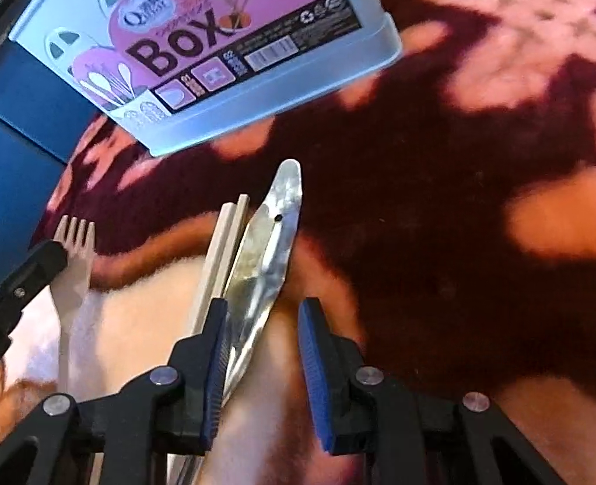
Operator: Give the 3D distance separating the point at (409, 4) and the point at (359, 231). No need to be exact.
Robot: roughly 16 centimeters
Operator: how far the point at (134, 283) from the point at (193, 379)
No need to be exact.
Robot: roughly 12 centimeters
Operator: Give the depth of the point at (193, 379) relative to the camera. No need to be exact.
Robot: roughly 8 centimeters
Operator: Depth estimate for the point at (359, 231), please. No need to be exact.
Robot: roughly 13 centimeters
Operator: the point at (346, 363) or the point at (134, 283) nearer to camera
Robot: the point at (346, 363)
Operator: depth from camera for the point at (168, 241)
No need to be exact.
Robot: roughly 18 centimeters
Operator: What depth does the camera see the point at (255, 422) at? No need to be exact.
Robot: roughly 12 centimeters
